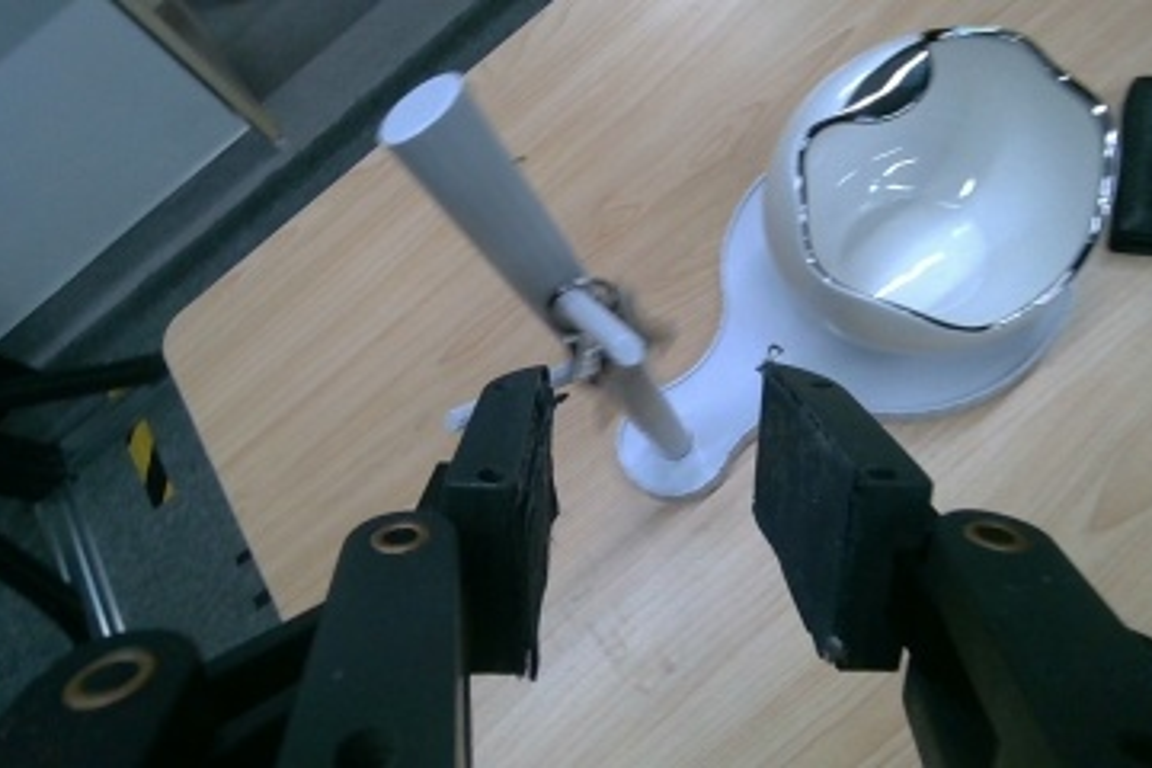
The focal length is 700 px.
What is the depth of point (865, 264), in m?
0.35
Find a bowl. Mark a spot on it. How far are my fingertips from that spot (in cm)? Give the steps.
Where the fingertips would meet: at (645, 430), depth ≈ 11.4 cm
Bowl: at (942, 177), depth ≈ 34.6 cm
Forward = object depth - fingertip depth = 34.6 - 11.4 = 23.2 cm
Right of the fingertips ≈ 16.9 cm
Down from the fingertips ≈ -11.1 cm
Distance = sqrt(forward^2 + right^2 + down^2) = sqrt(23.2^2 + 16.9^2 + (-11.1)^2) = 30.8 cm
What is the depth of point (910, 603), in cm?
7.4
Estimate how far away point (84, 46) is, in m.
1.08
